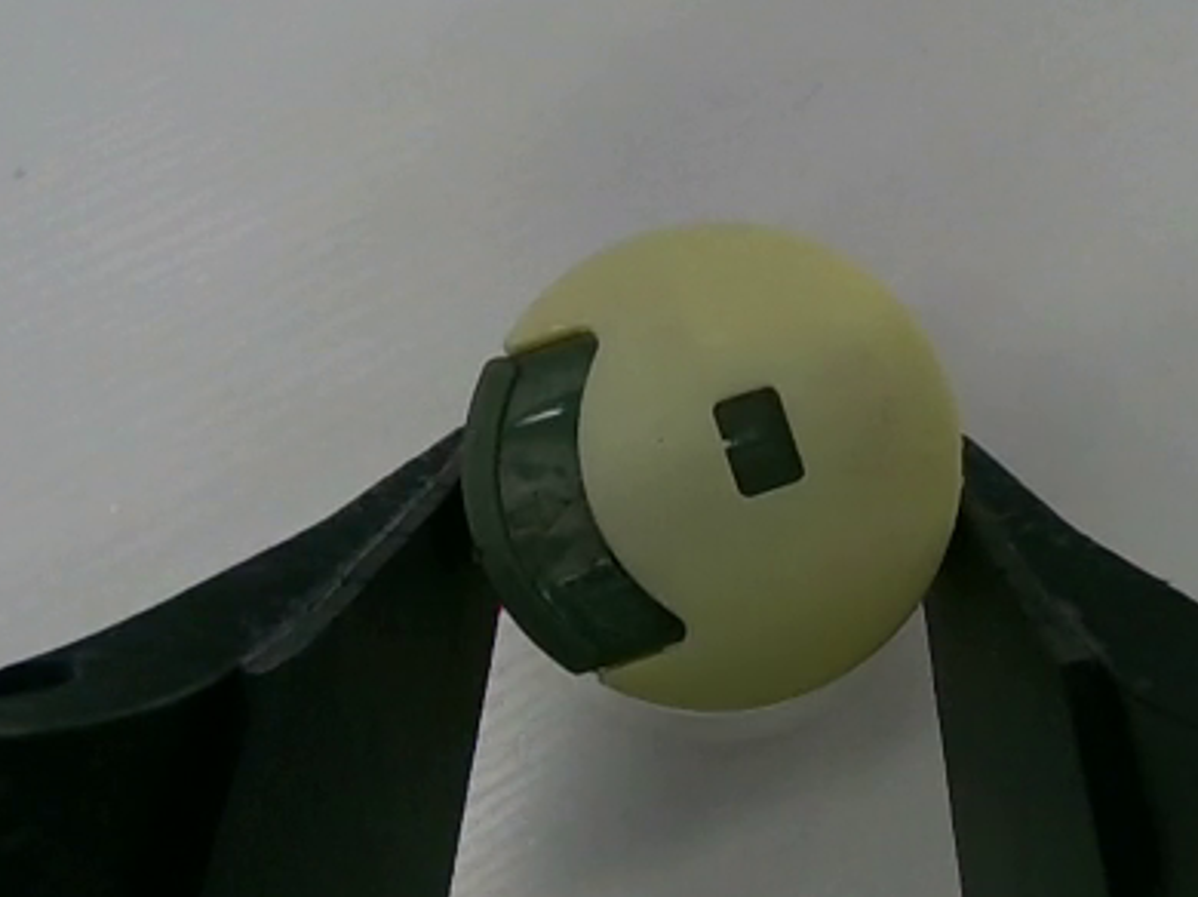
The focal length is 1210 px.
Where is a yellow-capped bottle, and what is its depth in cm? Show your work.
Location: (744, 459)
Endpoints: (465, 468), (959, 468)
Size in the image = 959 - 465 = 494 px
Physical size ≈ 4.8 cm
Distance = focal length · physical size / size in the image = 1210 · 4.8 / 494 = 11.8 cm
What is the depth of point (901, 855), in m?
0.20
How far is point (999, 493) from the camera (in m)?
0.12
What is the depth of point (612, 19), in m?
0.24
